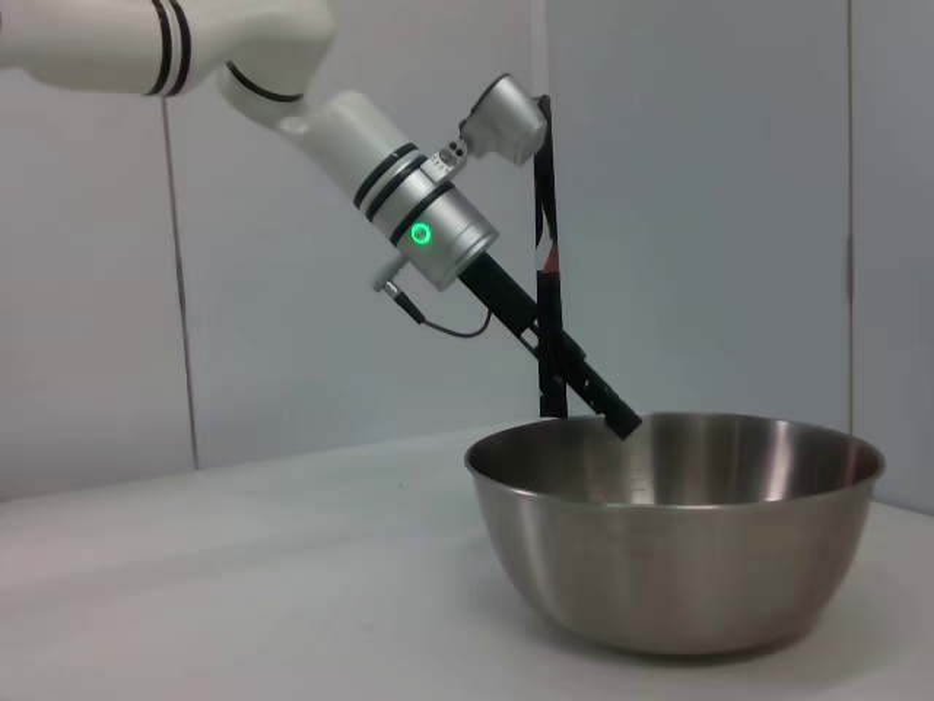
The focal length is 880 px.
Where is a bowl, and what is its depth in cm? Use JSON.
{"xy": [686, 555], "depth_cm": 39.8}
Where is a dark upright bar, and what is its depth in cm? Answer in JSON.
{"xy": [550, 249], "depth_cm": 105.0}
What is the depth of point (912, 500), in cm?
65.0
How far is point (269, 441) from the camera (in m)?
0.91
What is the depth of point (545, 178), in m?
1.05
